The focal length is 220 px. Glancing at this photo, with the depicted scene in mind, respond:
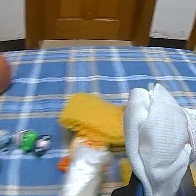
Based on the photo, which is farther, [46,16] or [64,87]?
[46,16]

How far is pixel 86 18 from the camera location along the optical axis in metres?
1.759

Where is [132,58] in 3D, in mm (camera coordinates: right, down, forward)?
(66, -79, 420)

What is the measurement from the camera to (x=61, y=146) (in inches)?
9.87

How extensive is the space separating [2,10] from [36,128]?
1484 mm

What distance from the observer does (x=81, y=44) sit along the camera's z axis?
1.782 m

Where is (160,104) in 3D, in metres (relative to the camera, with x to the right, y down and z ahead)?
(0.029, 0.003, 0.098)

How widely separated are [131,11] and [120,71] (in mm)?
1524

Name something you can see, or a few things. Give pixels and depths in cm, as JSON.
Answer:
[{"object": "white plastic wrapper", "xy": [81, 182], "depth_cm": 17.5}, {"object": "white crumpled cloth wad", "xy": [160, 143], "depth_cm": 9.1}, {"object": "blue plaid tablecloth", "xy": [62, 72], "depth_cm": 37.5}]

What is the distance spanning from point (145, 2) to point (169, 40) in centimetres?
40.0

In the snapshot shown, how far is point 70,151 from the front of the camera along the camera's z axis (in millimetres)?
224

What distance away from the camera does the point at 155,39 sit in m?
1.680

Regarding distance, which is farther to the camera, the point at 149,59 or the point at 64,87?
the point at 149,59

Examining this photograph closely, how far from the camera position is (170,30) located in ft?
5.370

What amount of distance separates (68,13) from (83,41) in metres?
0.279

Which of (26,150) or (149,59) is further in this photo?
(149,59)

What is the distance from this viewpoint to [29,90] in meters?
0.336

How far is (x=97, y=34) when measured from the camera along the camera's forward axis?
71.95 inches
